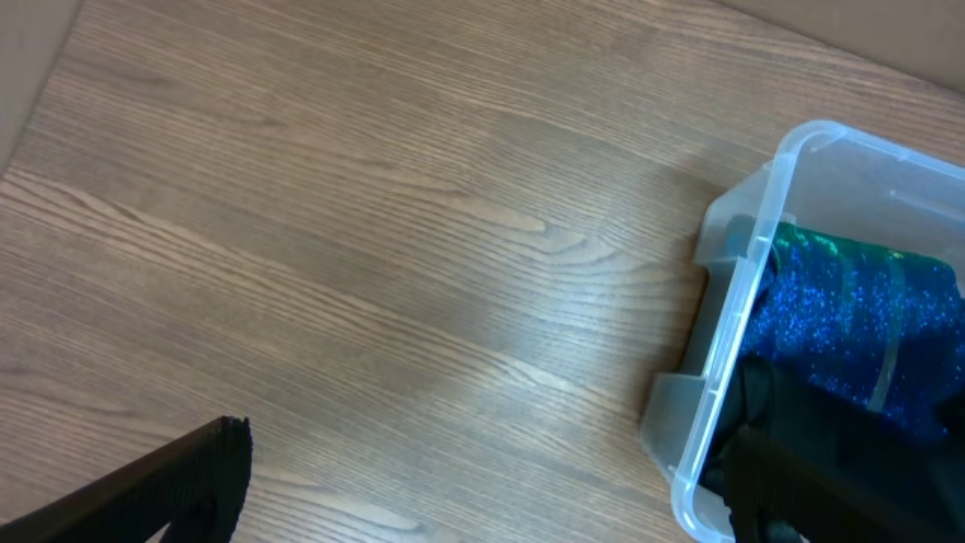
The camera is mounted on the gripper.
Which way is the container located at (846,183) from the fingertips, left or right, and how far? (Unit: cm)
Estimate: 26 centimetres right.
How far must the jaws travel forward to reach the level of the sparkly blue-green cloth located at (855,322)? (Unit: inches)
Looks like 10 inches.
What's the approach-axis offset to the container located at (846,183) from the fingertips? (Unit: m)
Roughly 0.27 metres.
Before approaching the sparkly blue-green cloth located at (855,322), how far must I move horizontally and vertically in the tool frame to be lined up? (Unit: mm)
Shift 288 millimetres right and 128 millimetres down.
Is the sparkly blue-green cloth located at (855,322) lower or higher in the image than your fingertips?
In the image, the sparkly blue-green cloth located at (855,322) appears higher than the fingertips.
